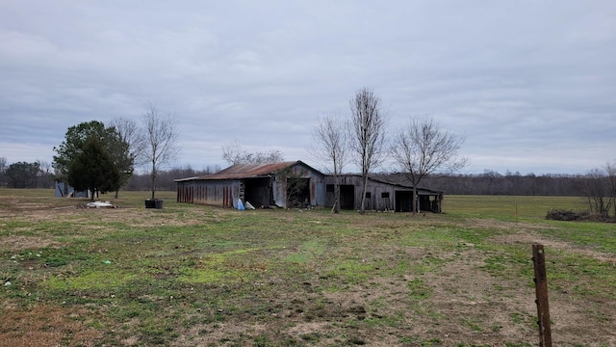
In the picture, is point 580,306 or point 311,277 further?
point 311,277

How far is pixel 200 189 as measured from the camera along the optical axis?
36.8 metres

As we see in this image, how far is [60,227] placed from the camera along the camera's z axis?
561 inches

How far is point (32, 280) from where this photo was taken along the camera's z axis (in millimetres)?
6910

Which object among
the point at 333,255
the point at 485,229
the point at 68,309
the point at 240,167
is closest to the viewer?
the point at 68,309

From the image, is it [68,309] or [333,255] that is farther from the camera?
[333,255]

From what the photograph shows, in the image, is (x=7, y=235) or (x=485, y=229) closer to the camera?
(x=7, y=235)

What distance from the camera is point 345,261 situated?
935 centimetres

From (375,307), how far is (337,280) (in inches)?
66.9

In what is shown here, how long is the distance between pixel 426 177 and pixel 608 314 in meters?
27.6

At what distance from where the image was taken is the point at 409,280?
767 centimetres

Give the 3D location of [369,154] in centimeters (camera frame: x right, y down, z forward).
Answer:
(471, -145, 3089)

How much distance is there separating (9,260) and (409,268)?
855cm

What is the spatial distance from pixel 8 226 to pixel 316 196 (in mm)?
23735

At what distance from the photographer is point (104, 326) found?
485 cm

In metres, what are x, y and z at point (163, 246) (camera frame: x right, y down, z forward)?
(-4.00, 2.01, 11.05)

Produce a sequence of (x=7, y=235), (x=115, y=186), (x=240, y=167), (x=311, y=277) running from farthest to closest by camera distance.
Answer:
(x=240, y=167), (x=115, y=186), (x=7, y=235), (x=311, y=277)

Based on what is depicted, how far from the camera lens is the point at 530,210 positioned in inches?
1732

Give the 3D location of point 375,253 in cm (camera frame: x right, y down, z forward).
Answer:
(181, 212, 1069)

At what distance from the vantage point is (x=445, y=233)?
15977mm

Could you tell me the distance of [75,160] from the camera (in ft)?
102

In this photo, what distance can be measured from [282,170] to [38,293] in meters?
26.1

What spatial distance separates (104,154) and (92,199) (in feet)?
13.7
